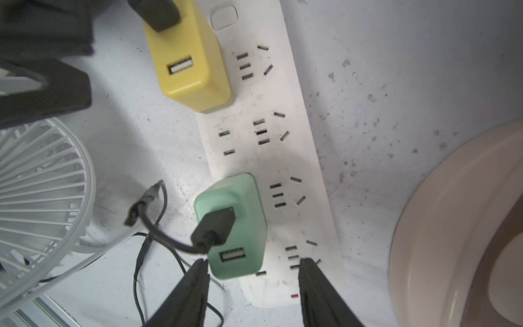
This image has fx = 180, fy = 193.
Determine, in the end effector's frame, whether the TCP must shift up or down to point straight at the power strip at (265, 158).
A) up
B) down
A) up
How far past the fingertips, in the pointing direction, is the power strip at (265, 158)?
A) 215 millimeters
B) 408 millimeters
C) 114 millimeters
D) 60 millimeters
D) 60 millimeters
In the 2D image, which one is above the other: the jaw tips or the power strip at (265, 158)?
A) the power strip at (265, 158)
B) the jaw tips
A) the power strip at (265, 158)
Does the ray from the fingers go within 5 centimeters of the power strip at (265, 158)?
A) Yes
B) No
A) Yes
